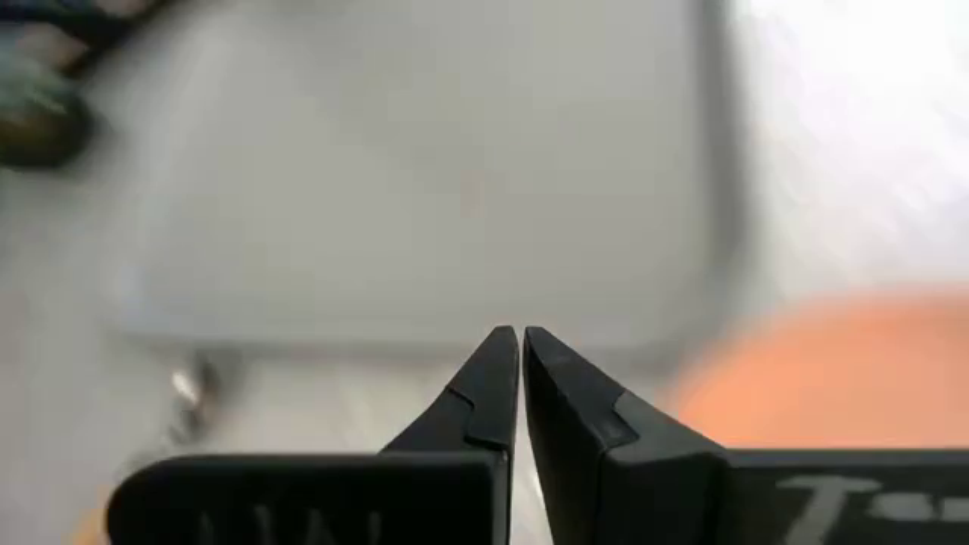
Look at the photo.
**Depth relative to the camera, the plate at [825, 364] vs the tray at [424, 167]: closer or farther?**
closer

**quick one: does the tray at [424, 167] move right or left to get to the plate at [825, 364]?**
right

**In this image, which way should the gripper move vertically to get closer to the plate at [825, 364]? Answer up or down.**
down

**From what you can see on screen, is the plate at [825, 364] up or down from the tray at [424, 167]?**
down

